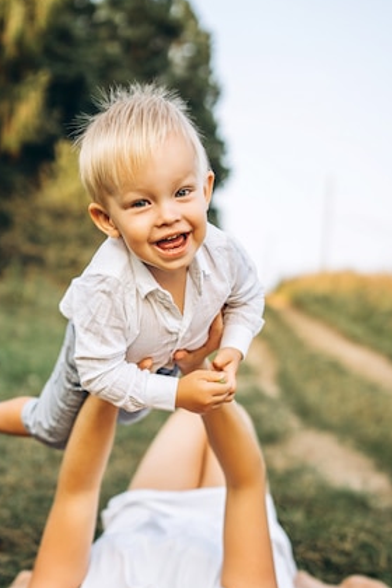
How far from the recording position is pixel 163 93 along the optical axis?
8.05 feet

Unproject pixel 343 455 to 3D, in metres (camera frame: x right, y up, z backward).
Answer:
(1.39, -1.52, -7.14)

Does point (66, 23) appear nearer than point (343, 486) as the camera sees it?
No

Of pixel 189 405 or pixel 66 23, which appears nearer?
pixel 189 405

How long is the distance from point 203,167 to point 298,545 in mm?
3025

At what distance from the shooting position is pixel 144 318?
2.31 m

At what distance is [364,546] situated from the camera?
4.61 meters

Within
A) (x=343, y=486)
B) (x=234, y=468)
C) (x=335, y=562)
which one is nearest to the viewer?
(x=234, y=468)

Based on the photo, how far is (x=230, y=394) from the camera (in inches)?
87.0

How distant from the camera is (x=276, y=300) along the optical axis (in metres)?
28.1

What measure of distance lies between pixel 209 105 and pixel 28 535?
2246cm

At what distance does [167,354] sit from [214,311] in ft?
0.70

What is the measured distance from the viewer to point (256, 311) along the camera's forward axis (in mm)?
2617

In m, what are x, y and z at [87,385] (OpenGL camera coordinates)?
(-0.32, -0.27, -2.22)

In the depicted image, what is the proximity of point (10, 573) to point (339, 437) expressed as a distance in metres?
4.70

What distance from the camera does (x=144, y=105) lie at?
220 cm

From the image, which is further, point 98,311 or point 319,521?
point 319,521

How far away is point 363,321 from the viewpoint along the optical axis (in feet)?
59.5

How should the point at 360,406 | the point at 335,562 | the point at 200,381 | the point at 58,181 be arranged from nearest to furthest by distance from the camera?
the point at 200,381 → the point at 335,562 → the point at 360,406 → the point at 58,181

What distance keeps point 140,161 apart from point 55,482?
11.7ft

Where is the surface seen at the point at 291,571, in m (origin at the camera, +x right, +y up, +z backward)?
(0.46, -1.33, -3.59)

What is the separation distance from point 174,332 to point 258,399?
22.9ft

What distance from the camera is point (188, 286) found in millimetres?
2421
